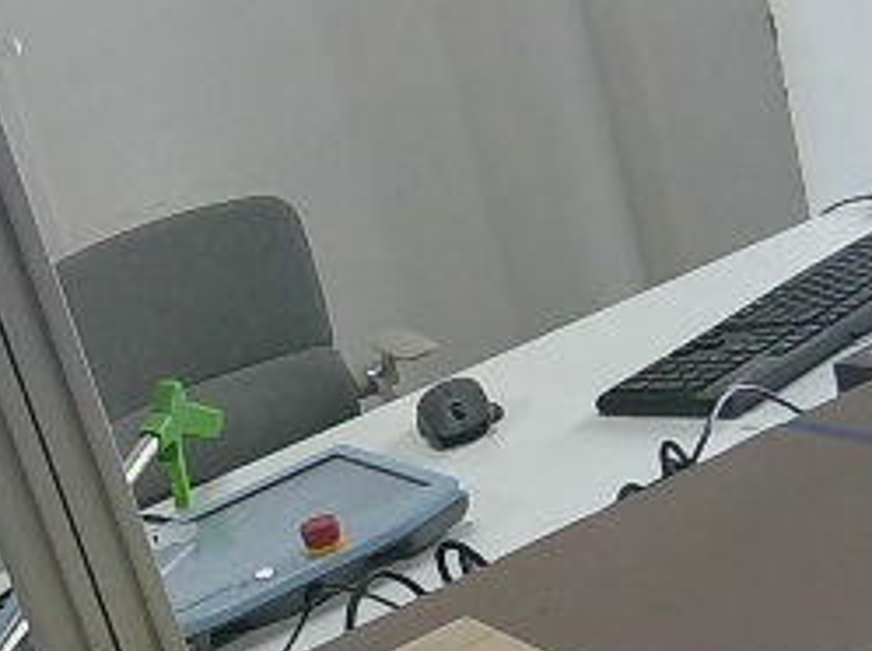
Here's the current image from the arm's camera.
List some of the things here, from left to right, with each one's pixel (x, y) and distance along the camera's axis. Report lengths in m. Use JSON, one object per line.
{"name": "green plastic clamp", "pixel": [173, 418], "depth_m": 1.401}
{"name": "gray office chair", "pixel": [225, 299], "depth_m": 2.428}
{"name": "black computer mouse", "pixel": [457, 411], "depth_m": 1.405}

